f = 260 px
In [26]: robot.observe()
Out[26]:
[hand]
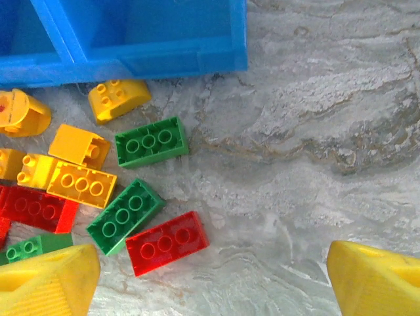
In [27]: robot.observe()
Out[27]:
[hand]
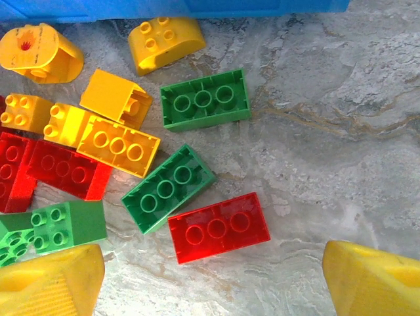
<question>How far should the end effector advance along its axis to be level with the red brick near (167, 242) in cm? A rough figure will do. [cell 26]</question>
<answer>Estimated 10cm.</answer>
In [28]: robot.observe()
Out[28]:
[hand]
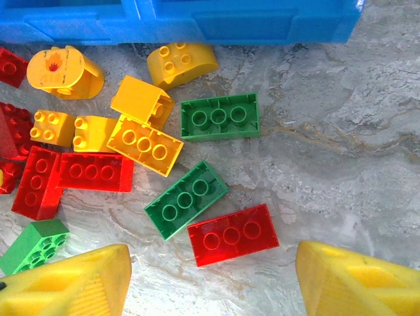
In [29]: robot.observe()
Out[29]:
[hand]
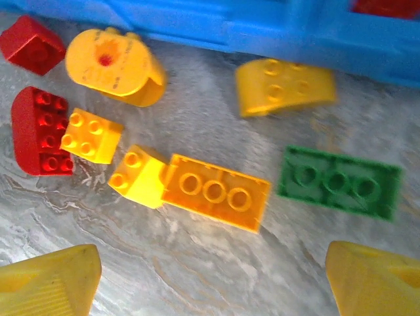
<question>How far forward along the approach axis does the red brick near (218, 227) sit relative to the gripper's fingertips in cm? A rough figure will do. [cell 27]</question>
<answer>7cm forward.</answer>
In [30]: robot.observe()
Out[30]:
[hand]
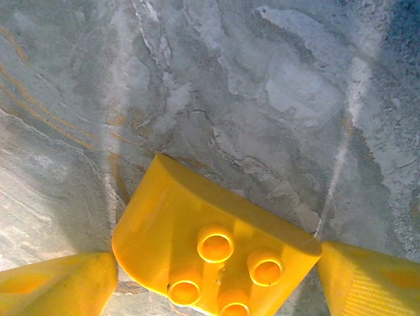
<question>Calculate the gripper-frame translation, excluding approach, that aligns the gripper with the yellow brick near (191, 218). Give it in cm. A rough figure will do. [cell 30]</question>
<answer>Adjust 1cm to the left and 3cm up.</answer>
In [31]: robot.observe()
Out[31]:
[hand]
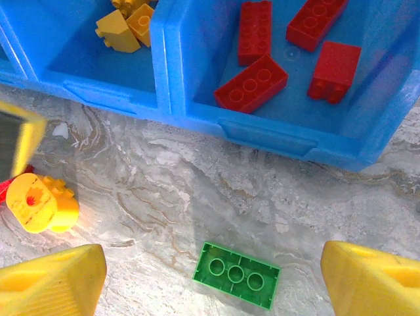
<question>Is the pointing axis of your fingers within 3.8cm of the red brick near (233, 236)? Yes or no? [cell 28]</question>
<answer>no</answer>
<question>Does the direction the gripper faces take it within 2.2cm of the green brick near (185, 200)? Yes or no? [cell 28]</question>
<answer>no</answer>
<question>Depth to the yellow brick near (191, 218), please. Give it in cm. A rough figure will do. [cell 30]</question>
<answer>Around 7cm.</answer>
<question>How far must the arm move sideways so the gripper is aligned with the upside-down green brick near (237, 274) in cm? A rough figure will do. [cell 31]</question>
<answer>2cm to the right.</answer>
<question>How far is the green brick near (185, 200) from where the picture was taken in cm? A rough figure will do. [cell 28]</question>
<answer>Depth: 21cm.</answer>
